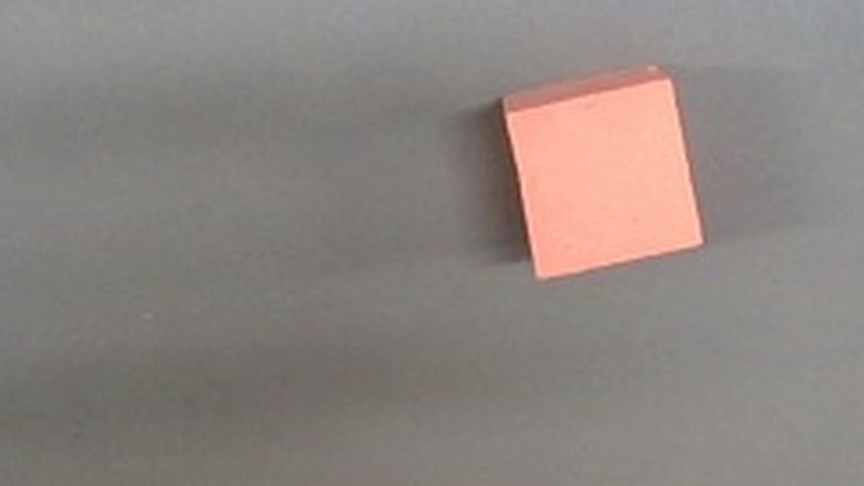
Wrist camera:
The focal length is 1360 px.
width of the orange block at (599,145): 57 millimeters
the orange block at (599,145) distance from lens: 460 millimeters
